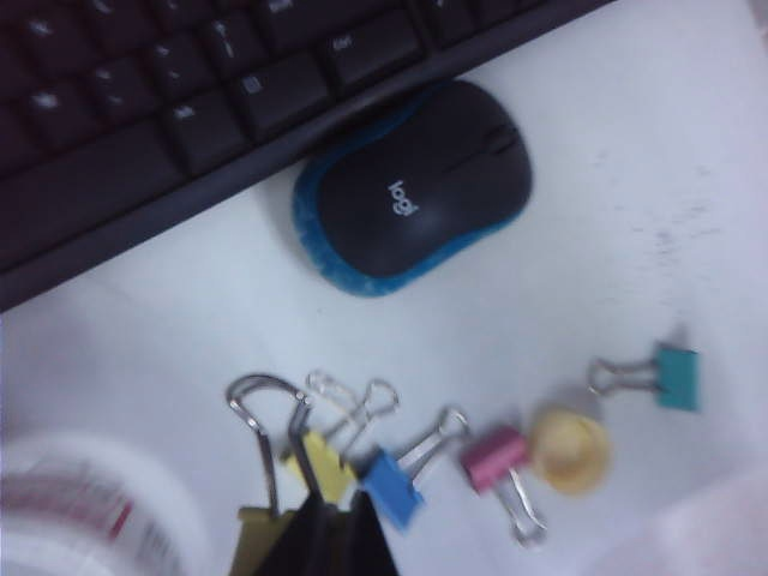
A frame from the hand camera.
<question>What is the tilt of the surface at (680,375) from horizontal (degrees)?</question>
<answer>53 deg</answer>
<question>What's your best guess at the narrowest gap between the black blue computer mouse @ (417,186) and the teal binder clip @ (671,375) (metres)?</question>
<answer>0.077 m</answer>
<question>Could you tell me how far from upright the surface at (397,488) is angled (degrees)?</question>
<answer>64 deg</answer>
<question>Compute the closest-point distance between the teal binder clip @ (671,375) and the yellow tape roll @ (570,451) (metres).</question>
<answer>0.013 m</answer>
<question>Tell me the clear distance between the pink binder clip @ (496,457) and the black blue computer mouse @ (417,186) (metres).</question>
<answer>0.073 m</answer>
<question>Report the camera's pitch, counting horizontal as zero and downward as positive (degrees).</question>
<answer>76 deg</answer>
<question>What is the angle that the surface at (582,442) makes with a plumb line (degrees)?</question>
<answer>77 deg</answer>
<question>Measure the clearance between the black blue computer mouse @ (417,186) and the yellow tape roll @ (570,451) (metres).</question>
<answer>0.081 m</answer>
